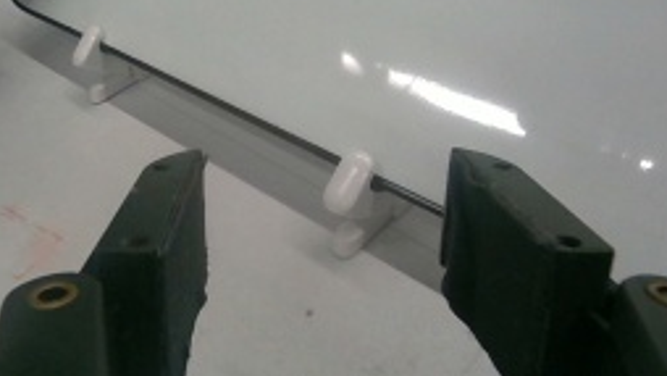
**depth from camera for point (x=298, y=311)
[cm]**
19.7 cm, roughly.

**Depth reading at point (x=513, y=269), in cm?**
Somewhere near 8.4 cm.

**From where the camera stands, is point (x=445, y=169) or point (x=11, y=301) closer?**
Point (x=11, y=301).

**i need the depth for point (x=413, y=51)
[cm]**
Close to 19.6 cm.

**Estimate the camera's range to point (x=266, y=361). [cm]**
Around 18.5 cm.

